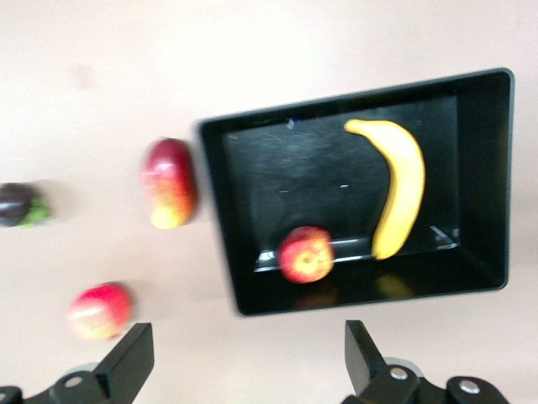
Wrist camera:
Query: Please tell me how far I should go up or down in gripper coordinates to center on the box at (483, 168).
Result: 8.6 cm up
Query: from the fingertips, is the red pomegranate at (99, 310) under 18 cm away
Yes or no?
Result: no
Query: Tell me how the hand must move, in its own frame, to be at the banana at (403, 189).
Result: 17.4 cm to the right; 6.1 cm up; 24.9 cm forward
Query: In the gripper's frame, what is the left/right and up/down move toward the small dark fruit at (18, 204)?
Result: 33.8 cm to the left; 3.8 cm up
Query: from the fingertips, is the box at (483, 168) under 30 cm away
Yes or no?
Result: no
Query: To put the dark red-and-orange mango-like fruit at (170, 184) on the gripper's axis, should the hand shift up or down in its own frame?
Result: up
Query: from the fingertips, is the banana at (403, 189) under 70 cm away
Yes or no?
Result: yes
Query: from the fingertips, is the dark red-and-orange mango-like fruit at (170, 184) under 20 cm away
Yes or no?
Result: no
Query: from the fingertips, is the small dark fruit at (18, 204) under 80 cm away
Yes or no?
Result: yes
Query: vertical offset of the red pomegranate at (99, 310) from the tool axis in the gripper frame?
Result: 11.5 cm down
